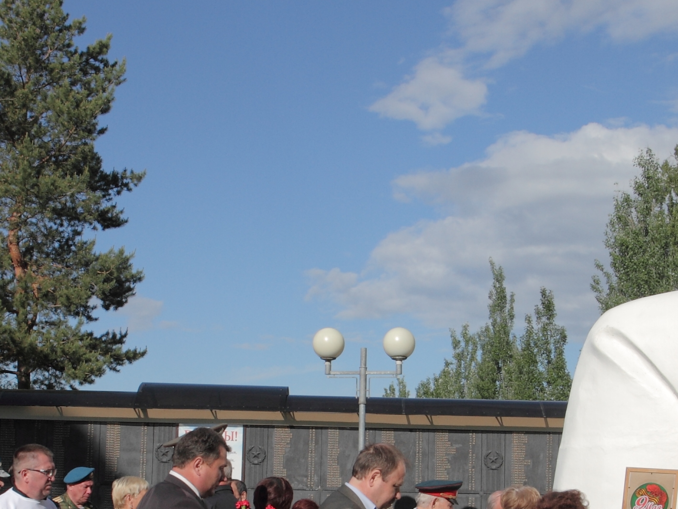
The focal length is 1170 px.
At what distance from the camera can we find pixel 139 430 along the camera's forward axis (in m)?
17.7

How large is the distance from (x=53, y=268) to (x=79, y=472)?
1765cm

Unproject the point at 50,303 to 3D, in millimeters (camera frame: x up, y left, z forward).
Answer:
(-1099, 6283, 25732)

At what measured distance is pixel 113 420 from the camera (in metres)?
17.6

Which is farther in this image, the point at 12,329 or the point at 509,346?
the point at 509,346

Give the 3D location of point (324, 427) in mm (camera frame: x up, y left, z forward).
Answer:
(-2669, 225, 17810)

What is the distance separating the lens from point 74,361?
25.0 metres

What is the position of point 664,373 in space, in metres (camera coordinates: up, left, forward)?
(-0.86, -2.34, 8.30)

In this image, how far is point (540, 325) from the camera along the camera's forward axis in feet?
128

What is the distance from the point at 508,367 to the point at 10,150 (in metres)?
19.3

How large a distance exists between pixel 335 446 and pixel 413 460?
136 cm

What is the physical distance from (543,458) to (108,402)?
6776 millimetres

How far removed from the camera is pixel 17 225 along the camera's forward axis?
26478mm

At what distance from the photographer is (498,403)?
18748 millimetres

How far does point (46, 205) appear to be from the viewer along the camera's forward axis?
26224 mm

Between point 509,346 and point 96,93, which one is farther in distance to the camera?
point 509,346

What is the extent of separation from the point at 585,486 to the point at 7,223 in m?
20.1

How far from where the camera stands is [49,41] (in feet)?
89.9

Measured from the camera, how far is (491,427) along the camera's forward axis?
18134 millimetres

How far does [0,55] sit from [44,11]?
1543mm
